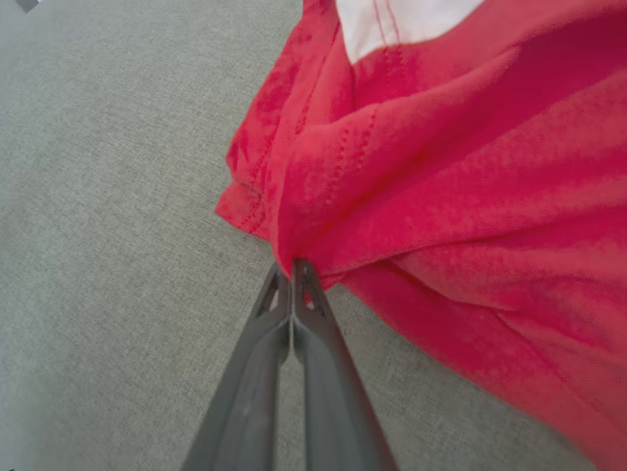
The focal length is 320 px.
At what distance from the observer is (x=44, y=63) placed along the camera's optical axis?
0.259 meters

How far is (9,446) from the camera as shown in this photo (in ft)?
0.433

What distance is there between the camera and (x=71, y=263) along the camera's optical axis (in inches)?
6.42

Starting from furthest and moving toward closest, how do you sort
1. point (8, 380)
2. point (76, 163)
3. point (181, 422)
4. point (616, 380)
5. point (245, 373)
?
point (76, 163) > point (8, 380) > point (181, 422) > point (616, 380) > point (245, 373)

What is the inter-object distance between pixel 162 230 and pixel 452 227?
0.131 meters

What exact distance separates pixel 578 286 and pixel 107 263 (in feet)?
0.635

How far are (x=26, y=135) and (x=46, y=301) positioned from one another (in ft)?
0.451

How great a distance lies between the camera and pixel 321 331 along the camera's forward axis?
2.88 inches

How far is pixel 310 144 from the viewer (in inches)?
3.88

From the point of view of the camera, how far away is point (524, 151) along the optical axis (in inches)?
3.84

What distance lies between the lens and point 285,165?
11.0cm

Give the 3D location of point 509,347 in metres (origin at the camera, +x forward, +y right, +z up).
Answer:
(0.101, 0.063, -0.036)

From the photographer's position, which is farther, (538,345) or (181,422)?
(181,422)

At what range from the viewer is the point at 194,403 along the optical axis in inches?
4.83

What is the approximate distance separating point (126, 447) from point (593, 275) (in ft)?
0.581

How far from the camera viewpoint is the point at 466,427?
0.103m

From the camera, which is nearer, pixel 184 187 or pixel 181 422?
pixel 181 422

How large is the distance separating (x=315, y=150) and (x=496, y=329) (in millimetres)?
82

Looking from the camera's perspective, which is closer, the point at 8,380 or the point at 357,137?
the point at 357,137

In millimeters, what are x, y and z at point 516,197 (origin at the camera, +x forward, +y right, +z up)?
(97, 60, 11)

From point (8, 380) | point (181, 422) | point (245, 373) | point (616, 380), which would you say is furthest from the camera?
point (8, 380)

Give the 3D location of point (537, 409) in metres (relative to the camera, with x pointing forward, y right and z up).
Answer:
(0.096, 0.070, -0.054)

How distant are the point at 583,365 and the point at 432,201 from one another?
6.6 centimetres
